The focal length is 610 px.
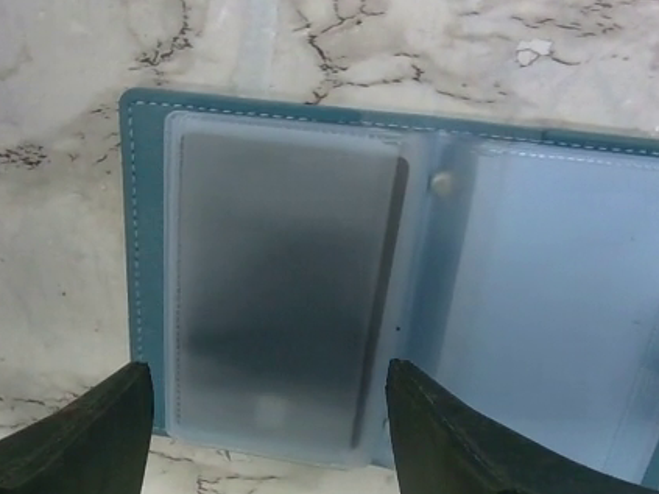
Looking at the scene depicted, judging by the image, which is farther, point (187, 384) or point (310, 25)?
point (187, 384)

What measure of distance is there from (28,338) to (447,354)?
125 millimetres

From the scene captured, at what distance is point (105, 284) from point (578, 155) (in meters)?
0.128

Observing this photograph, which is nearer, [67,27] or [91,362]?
[67,27]

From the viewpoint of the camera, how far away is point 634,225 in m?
0.145

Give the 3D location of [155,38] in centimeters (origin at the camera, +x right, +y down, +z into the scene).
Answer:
(-4.2, -5.0, 14.9)

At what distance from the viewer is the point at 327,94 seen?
5.91 inches

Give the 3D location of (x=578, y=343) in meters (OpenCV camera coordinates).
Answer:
(0.063, 0.024, 0.156)

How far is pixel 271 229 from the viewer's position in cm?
15.2

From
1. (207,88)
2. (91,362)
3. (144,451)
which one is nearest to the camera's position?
(144,451)

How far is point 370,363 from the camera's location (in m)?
0.162

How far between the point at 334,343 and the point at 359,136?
0.054m

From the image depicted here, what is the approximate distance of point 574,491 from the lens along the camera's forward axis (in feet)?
0.232

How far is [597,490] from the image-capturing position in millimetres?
72

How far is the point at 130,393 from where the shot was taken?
0.120m

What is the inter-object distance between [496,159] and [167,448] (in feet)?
0.434

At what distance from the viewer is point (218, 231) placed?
0.502ft

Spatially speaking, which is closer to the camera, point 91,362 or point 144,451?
point 144,451

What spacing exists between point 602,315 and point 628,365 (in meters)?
0.016

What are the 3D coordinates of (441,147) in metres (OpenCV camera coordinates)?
(0.025, -0.023, 0.144)

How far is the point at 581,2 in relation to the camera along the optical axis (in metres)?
0.140

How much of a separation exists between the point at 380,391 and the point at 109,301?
8.2 centimetres

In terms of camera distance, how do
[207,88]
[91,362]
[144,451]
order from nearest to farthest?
1. [144,451]
2. [207,88]
3. [91,362]
